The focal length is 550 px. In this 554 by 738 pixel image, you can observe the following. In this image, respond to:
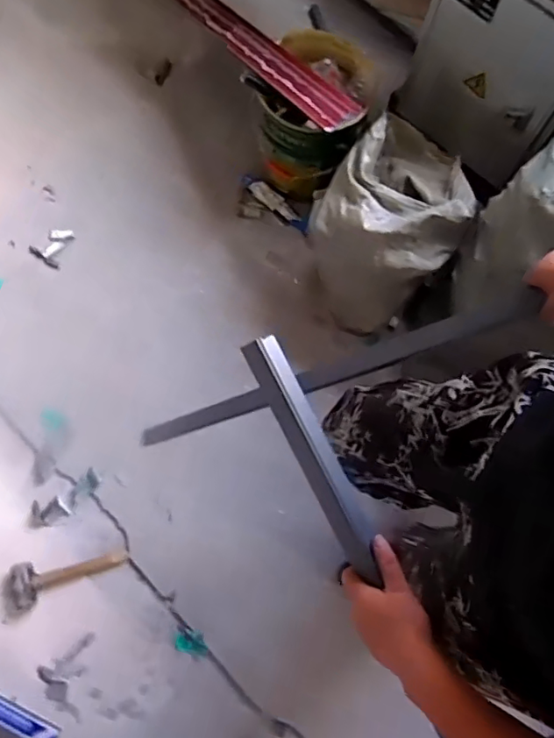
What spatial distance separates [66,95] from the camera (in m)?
1.762

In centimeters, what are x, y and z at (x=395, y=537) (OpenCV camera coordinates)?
(29.8, 42.4, 138.6)

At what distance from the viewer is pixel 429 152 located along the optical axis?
1.322 m

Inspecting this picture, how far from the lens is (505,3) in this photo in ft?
3.814

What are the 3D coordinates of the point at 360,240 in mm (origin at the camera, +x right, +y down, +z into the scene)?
(193, -295, 1269)

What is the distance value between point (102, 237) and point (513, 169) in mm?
1156

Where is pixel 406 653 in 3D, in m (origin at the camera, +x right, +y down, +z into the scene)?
(0.125, 0.276, 0.535)

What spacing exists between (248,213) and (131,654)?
1.237 metres

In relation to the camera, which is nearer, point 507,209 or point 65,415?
point 507,209

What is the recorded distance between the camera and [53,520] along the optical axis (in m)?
1.381

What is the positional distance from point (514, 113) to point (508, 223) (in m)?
0.464

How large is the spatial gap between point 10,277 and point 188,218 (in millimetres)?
542

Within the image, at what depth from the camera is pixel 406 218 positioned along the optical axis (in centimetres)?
121.3

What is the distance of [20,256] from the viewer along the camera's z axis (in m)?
1.613

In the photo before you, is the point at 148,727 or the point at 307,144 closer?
the point at 148,727

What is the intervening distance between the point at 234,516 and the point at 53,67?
1.550 meters

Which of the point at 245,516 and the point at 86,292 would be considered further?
the point at 86,292

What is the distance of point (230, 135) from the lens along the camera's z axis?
184.4 centimetres

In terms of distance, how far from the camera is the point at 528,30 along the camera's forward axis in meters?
1.164

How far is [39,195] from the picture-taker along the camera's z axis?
5.483 ft

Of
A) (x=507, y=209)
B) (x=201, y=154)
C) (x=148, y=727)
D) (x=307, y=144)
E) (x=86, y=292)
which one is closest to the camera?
(x=507, y=209)

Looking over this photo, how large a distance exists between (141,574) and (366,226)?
0.987 m

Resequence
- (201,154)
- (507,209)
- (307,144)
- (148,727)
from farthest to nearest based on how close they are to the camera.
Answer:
(201,154) > (307,144) > (148,727) > (507,209)
